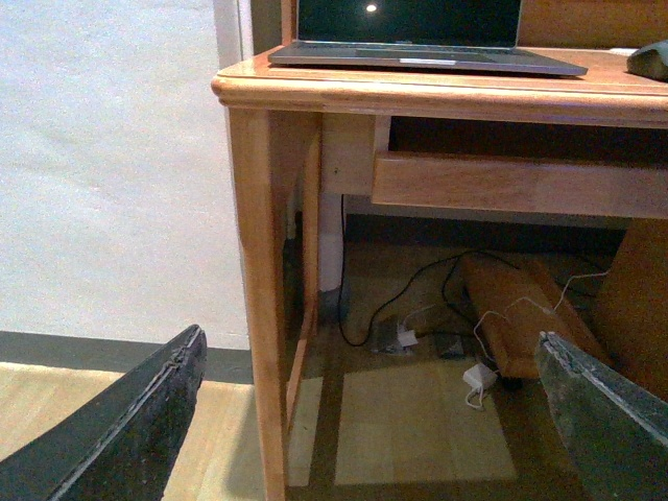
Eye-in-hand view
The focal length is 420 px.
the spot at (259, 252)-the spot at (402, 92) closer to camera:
spot at (402, 92)
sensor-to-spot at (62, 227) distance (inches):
30.6
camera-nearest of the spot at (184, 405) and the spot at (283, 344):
spot at (184, 405)
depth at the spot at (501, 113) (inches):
13.1
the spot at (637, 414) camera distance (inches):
2.8
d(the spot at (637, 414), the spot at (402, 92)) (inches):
11.9
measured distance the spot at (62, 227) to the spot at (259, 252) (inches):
21.8
